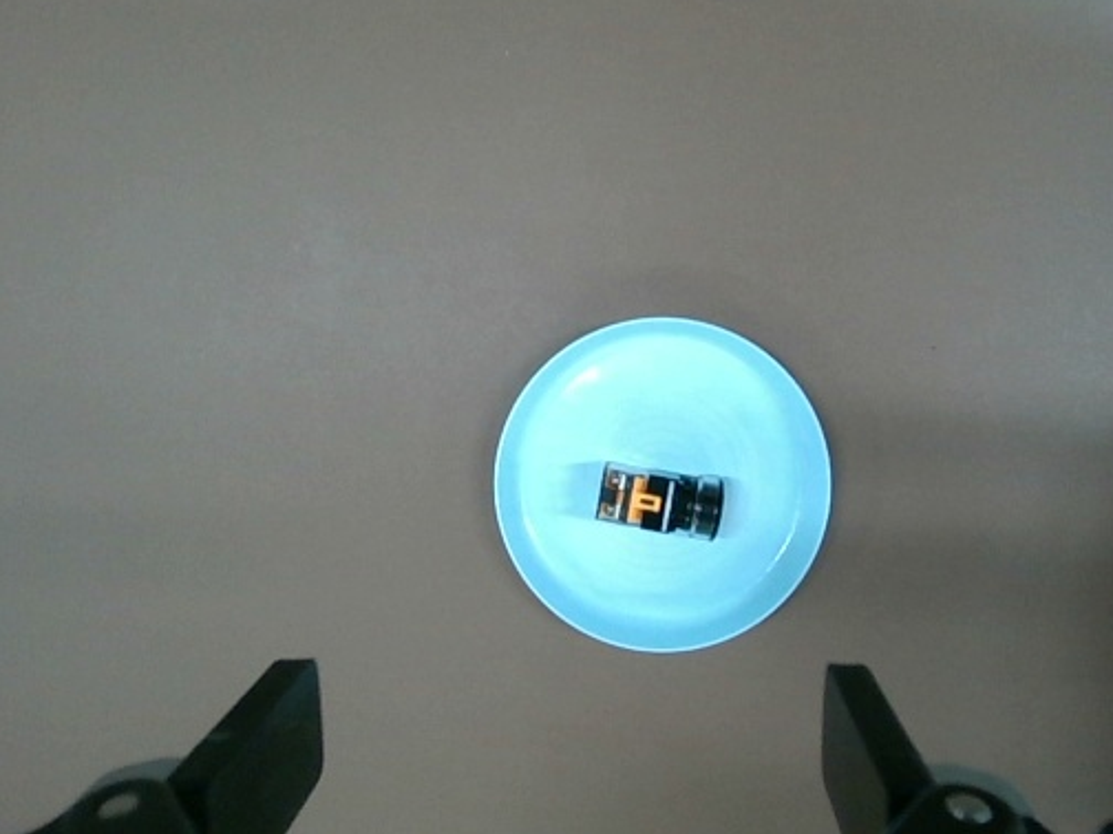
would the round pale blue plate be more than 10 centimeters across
Yes.
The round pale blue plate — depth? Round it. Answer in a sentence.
Its depth is about 49 centimeters.
